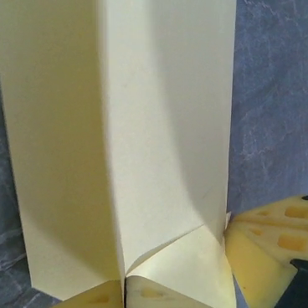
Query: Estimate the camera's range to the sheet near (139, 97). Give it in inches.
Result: 3.9 inches.
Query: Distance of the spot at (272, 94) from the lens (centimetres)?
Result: 18.1 centimetres.
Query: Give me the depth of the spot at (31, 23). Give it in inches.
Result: 2.9 inches.
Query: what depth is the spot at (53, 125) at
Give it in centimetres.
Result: 8.0 centimetres.
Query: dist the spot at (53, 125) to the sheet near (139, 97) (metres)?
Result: 0.030 metres.
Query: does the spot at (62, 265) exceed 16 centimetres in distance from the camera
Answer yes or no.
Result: No.
